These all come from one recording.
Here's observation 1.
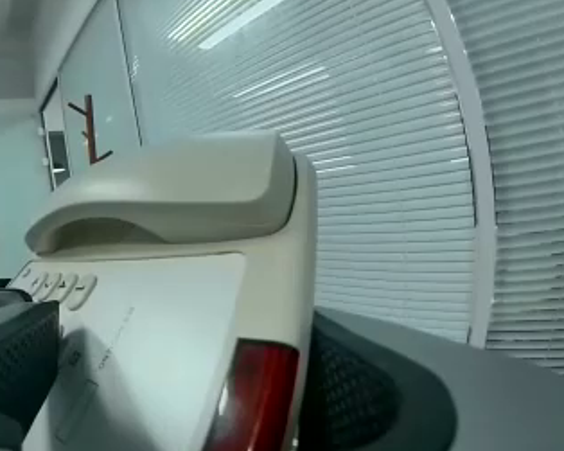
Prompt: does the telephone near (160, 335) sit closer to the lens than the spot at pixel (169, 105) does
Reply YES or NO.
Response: YES

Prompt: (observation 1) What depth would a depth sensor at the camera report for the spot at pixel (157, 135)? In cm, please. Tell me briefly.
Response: Roughly 100.1 cm from the viewpoint.

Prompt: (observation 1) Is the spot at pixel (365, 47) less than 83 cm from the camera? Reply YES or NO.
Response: YES

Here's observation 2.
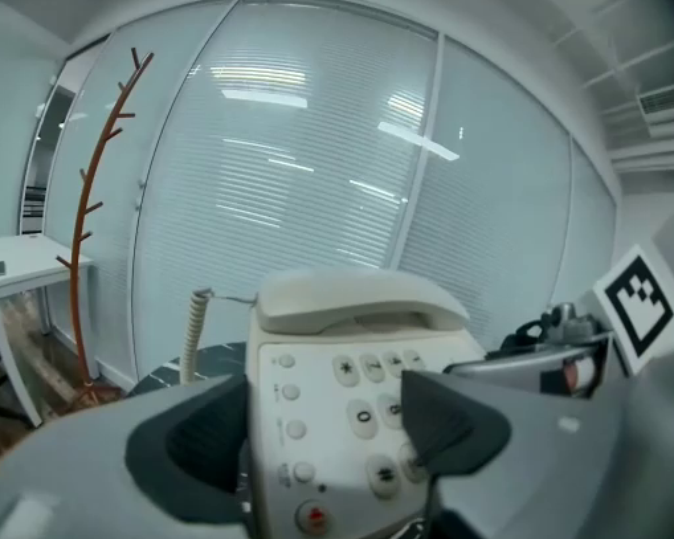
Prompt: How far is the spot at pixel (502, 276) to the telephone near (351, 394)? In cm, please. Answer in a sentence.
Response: That's roughly 117.1 cm.

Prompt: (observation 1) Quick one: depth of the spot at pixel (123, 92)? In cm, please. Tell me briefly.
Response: 105.8 cm or so.

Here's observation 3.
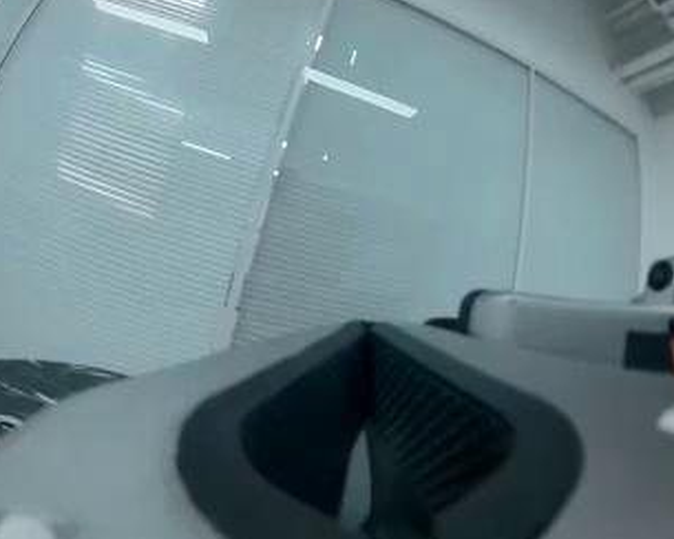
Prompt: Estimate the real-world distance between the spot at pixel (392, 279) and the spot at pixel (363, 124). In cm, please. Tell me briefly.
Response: Straight line: 62.3 cm.

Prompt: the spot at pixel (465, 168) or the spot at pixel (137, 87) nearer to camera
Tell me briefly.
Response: The spot at pixel (137, 87), I think.

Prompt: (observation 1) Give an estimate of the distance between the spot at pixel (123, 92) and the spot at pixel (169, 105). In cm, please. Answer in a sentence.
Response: They're about 39.8 cm apart.

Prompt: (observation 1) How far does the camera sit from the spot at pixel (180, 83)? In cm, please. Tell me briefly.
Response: Roughly 87.4 cm.

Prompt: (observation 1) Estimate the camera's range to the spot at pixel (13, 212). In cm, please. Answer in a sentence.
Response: The camera is 196.3 cm from the spot at pixel (13, 212).

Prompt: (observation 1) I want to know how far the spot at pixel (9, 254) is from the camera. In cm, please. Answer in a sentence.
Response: It's about 194.4 cm away.

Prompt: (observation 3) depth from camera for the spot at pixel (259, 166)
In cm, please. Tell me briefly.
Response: Around 113.2 cm.

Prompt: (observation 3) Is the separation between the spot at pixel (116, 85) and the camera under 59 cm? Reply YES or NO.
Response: NO

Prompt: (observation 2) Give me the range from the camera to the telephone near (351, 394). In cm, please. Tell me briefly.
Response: Depth: 9.1 cm.

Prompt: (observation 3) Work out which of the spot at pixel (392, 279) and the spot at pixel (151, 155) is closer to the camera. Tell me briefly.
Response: The spot at pixel (151, 155), I think.

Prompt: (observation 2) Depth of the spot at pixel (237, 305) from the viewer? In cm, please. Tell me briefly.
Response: Close to 74.3 cm.

